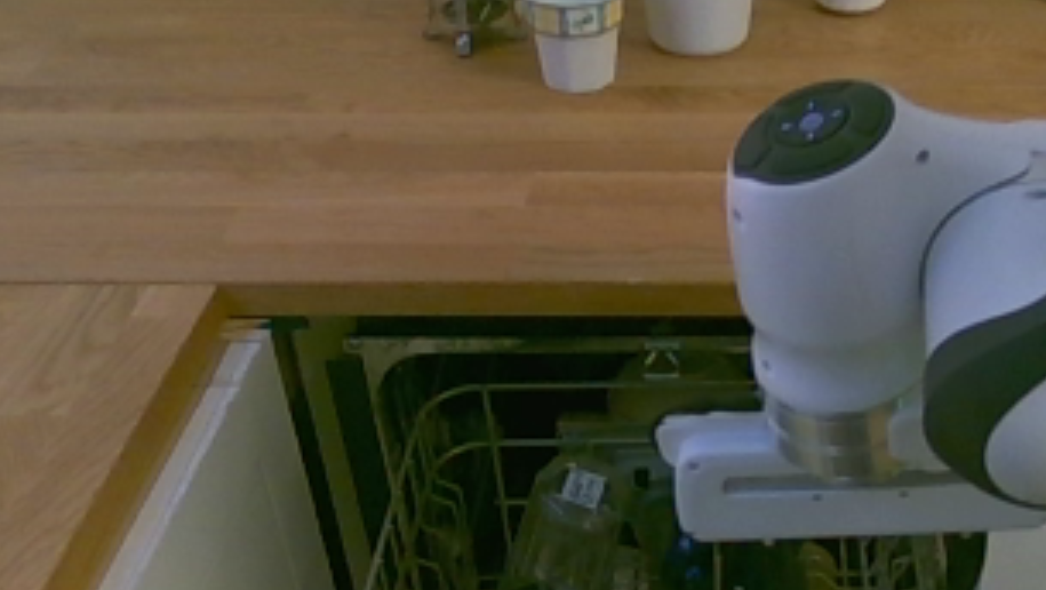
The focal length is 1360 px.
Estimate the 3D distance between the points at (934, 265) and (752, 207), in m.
0.082
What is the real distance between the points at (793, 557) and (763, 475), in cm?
7.4
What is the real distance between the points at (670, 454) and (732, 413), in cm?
4.9
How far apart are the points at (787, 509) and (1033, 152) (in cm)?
23.5
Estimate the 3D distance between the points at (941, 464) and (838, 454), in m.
0.055
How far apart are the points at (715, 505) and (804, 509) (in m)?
0.047
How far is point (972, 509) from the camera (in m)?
0.694
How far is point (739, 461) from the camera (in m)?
0.688
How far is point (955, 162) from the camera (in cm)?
55.8
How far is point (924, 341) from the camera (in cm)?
61.9
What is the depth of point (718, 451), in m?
0.686
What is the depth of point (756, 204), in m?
0.554
